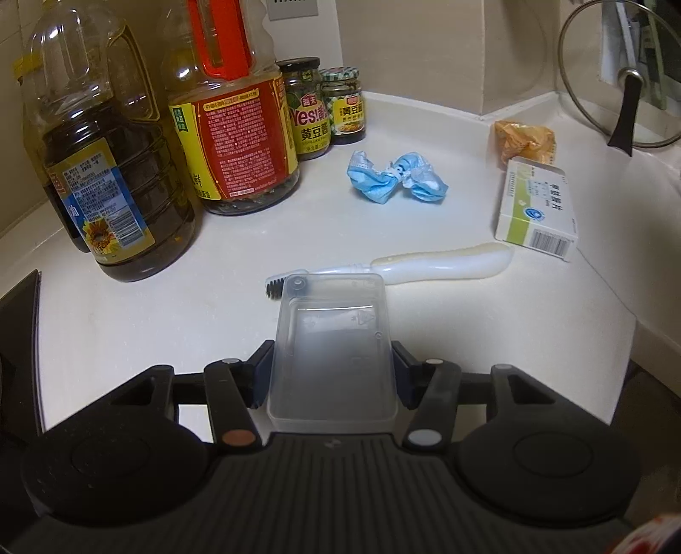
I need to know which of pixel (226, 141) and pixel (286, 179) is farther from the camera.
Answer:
Pixel (286, 179) sits farther back.
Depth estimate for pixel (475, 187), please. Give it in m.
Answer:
Looks like 0.298 meters.
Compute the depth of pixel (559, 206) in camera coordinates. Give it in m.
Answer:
Maybe 0.221 meters.
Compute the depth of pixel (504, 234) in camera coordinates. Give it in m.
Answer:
0.228 meters.
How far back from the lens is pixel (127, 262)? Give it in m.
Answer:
It's roughly 0.228 meters from the lens.
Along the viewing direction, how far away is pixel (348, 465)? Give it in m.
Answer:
Depth: 0.053 meters.
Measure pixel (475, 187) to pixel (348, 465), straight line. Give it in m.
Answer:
Roughly 0.310 meters in a straight line.
